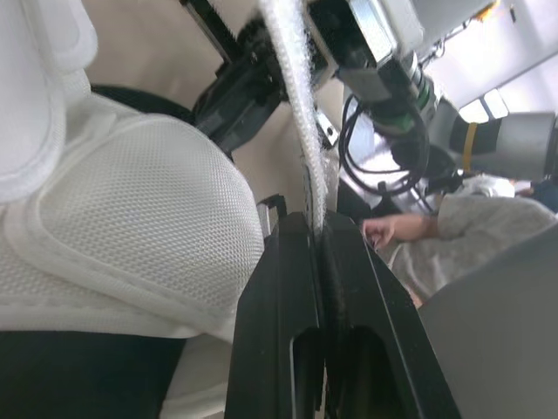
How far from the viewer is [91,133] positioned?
106 millimetres

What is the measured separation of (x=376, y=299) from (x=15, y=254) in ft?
0.253

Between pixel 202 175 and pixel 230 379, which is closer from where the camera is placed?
pixel 230 379

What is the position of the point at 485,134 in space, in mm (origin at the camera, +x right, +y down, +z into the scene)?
(196, -70, 328)

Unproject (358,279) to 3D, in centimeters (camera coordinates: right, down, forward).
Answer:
(1.4, 1.3, 6.4)

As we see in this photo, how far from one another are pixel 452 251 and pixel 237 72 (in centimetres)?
88.4

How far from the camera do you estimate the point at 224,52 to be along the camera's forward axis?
205mm

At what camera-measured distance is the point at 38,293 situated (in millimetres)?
75

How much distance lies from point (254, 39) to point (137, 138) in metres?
0.121

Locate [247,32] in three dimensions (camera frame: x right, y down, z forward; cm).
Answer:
(-2.1, -10.8, 21.1)

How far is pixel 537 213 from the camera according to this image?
851mm

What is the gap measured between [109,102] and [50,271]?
0.074 metres

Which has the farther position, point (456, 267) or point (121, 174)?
point (456, 267)

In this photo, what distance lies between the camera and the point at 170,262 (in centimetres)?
8.8

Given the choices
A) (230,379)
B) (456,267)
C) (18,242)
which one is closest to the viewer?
(230,379)

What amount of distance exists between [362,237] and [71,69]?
10.4 centimetres

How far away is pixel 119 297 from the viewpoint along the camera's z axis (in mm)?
80

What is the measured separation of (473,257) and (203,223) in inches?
37.19

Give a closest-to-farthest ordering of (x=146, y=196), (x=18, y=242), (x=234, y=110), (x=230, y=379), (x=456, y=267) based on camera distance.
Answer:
(x=230, y=379), (x=18, y=242), (x=146, y=196), (x=234, y=110), (x=456, y=267)

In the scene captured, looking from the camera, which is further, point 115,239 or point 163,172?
point 163,172

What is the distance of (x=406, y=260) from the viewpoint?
95.2 cm

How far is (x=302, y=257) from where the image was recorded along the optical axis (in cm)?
6.9

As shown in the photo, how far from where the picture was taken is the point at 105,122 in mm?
112
